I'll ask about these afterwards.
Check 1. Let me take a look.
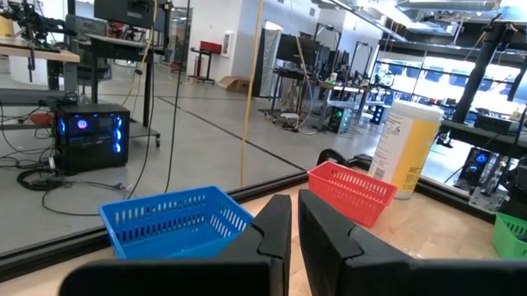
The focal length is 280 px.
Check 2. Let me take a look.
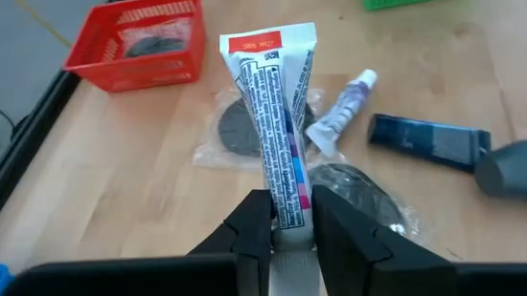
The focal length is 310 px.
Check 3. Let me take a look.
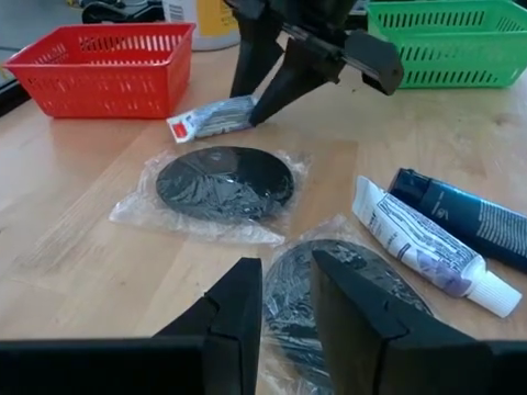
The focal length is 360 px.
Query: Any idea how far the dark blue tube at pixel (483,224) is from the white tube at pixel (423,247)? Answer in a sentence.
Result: I'd say 0.04 metres.
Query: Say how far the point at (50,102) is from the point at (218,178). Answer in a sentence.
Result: They're about 0.19 metres apart.
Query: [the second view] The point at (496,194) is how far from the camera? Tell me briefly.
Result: 0.22 metres, roughly.
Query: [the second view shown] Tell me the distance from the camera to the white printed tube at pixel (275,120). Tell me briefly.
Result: 0.10 metres.
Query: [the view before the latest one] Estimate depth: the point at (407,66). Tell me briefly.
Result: 0.32 metres or so.
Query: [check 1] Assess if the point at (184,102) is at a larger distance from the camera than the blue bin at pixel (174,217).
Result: yes
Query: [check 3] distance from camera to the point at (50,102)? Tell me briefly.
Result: 0.32 metres or so.
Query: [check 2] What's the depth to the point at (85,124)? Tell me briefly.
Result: 0.37 metres.
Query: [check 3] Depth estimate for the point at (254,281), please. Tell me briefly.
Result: 0.08 metres or so.
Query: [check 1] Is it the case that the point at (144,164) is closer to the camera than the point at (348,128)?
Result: yes
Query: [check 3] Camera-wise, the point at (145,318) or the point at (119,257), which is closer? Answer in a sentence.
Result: It's the point at (145,318).
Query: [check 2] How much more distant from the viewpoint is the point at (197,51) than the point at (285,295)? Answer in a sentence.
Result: The point at (197,51) sits 0.27 metres further back.
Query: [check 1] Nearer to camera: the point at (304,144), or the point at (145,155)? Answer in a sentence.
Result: The point at (145,155) is closer to the camera.
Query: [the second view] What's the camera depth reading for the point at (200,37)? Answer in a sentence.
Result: That's 0.37 metres.
